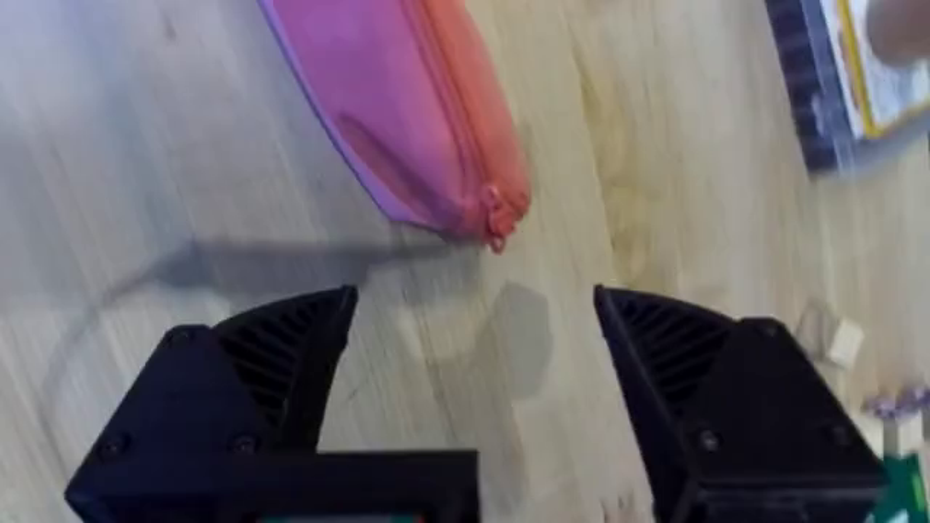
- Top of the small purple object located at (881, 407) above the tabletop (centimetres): 2.2
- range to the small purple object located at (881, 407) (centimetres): 43.1
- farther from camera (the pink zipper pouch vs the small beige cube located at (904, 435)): small beige cube
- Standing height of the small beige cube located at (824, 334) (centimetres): 3.1
